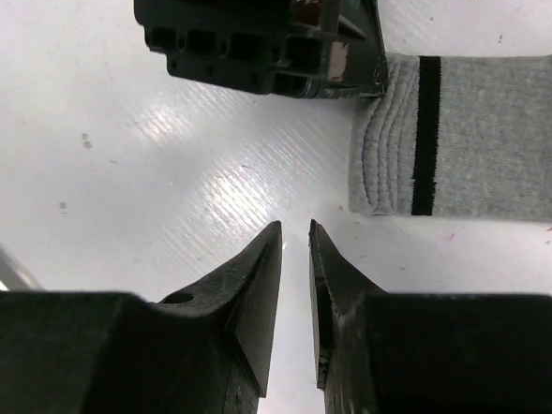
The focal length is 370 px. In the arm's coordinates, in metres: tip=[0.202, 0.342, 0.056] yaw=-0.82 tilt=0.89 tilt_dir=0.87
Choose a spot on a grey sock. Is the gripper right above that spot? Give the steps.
Grey sock: pixel (499, 133)
Spot straight below the gripper: (310, 222)
Error right in the image ≈ 0.095 m
Error up in the image ≈ 0.046 m
Image right, in the arm's axes = (cos(yaw), sin(yaw)) = (cos(-0.82), sin(-0.82)) = (0.682, -0.731)
Image up, in the arm's axes = (-sin(yaw), cos(yaw)) = (0.731, 0.682)
Move = error right × image right + error up × image up = 0.095 × (0.682, -0.731) + 0.046 × (0.731, 0.682) = (0.098, -0.038) m
Target = tip + move = (0.202, 0.342) + (0.098, -0.038) = (0.300, 0.304) m
Length of the move = √(0.098² + (-0.038)²) = 0.105 m
Lined up (within 0.02 m)? 0.105 ≥ 0.02, so no
